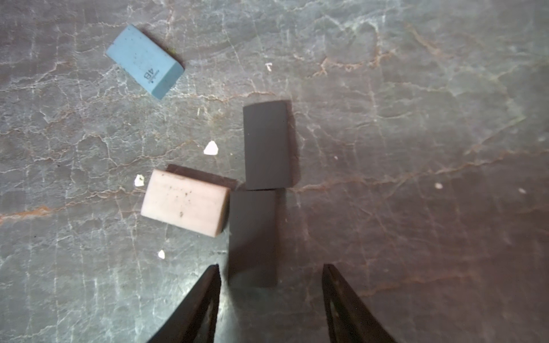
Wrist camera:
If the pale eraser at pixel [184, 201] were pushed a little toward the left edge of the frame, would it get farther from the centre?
yes
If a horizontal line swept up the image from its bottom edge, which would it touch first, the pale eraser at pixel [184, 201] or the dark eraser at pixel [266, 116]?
the pale eraser
